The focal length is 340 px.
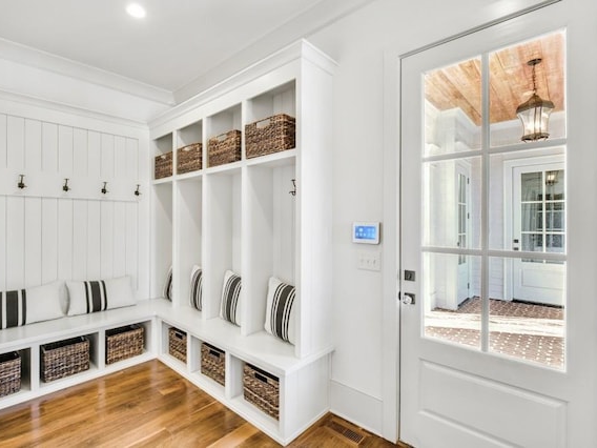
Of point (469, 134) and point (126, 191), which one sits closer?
point (469, 134)

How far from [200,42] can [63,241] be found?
6.88ft

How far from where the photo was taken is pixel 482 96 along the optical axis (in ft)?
5.54

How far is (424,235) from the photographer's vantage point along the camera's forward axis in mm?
1893

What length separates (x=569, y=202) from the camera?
57.5 inches

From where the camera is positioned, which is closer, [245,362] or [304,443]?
[304,443]

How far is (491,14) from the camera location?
1617 mm

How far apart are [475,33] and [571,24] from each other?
378 millimetres

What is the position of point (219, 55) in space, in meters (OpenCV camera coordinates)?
(-0.68, -1.45, 2.90)

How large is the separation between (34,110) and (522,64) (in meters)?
3.51

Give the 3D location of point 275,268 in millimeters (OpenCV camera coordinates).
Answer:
(-178, 350, 2651)

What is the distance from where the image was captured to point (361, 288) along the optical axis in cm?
212

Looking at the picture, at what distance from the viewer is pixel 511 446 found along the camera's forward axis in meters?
1.60

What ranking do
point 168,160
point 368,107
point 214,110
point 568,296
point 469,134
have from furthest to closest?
point 168,160 → point 214,110 → point 368,107 → point 469,134 → point 568,296

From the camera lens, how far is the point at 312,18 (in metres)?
2.32

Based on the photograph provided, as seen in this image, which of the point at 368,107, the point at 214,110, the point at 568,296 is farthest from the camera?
the point at 214,110

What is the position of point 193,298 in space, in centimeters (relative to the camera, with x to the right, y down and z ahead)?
(-97, 69, 312)

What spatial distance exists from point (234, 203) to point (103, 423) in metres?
1.81

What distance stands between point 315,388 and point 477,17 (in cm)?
223

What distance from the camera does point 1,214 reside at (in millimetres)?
2667

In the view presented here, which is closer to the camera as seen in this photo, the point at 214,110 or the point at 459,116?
the point at 459,116

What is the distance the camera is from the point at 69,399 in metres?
2.40

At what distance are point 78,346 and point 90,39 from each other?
94.1 inches
